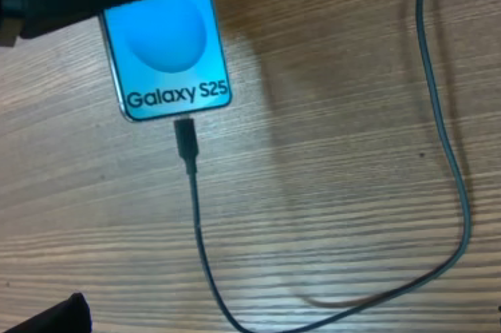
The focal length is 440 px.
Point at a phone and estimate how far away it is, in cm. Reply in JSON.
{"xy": [162, 36], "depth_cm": 25.7}
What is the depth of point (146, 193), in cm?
35.5
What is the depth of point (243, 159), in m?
0.318
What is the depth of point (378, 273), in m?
0.296
